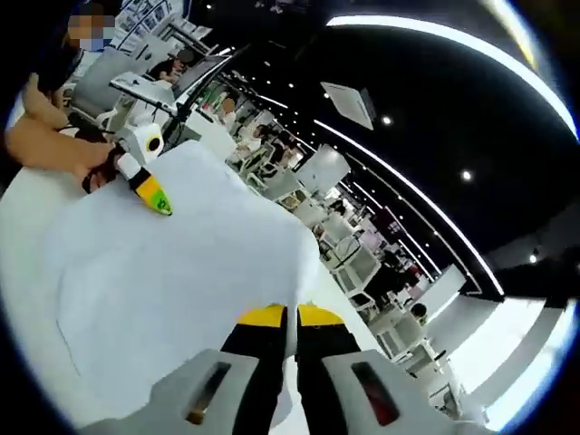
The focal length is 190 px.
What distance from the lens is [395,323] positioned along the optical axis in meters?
1.85

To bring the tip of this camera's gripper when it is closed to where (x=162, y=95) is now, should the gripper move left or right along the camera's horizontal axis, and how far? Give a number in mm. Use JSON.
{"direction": "left", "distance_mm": 439}

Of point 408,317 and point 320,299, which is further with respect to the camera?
point 408,317

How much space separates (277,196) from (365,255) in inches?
47.22

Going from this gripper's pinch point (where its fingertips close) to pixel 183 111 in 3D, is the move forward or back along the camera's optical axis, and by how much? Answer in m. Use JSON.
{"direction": "forward", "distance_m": 0.438}

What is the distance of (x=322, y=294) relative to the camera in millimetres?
679

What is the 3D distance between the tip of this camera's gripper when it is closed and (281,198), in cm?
185.7

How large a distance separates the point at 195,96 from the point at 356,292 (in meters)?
2.12

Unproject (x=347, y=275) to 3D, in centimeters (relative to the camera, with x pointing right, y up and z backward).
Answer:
(68.1, -65.6, -213.2)

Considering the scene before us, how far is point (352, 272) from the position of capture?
2116 millimetres

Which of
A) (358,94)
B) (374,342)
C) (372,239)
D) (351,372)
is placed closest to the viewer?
(351,372)

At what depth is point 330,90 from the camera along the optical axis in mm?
2795

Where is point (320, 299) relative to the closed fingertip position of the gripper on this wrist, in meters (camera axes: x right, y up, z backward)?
(0.096, -0.229, -0.506)

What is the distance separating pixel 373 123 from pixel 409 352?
3.58 metres

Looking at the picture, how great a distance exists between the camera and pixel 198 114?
5.021 feet

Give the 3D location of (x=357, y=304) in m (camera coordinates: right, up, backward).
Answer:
(0.796, -0.996, -2.003)

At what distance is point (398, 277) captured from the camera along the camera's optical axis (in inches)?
78.01

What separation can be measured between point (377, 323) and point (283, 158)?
12.803 feet

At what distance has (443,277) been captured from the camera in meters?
3.87

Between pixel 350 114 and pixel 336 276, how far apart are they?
9.415ft

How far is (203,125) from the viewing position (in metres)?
1.64

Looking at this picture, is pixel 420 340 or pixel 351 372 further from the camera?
pixel 420 340

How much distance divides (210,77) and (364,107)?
274.1cm

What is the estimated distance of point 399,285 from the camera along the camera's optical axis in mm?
2022

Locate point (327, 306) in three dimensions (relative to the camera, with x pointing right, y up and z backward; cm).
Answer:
(13.5, -31.3, -62.8)

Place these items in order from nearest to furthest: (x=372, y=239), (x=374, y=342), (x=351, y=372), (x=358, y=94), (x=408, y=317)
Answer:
(x=351, y=372) → (x=374, y=342) → (x=408, y=317) → (x=358, y=94) → (x=372, y=239)

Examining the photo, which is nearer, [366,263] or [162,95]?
[162,95]
